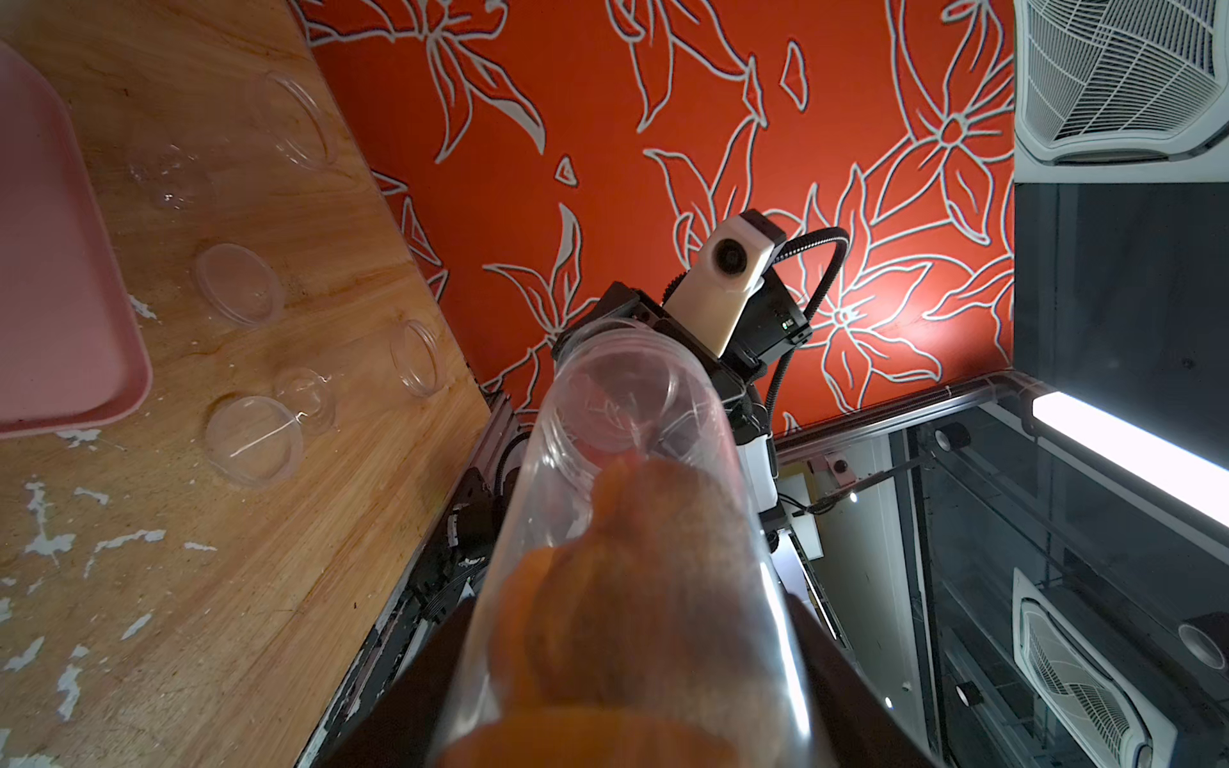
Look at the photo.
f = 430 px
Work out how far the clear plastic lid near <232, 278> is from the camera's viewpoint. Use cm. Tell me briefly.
Roughly 35.5 centimeters from the viewpoint.
